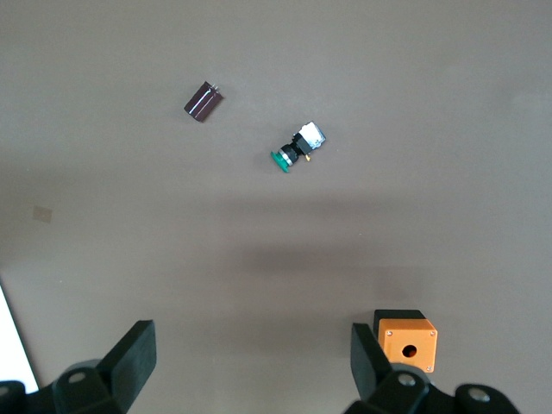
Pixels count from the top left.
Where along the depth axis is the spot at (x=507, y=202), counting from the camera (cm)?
51.0 cm
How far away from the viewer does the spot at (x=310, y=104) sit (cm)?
49.0 cm
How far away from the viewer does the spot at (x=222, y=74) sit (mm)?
486 mm
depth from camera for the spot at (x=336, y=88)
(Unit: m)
0.485 m
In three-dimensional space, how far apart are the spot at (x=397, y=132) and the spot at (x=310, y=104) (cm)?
13.6 cm
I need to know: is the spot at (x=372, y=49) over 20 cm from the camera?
Yes
